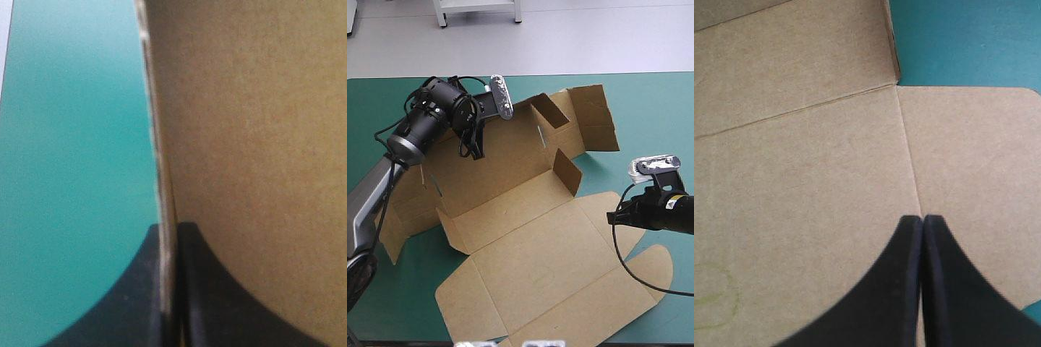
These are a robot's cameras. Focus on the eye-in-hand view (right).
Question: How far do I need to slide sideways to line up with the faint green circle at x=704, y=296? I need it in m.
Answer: 0.146 metres left

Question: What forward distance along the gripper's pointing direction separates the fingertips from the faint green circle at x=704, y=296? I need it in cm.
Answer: 10.5 centimetres

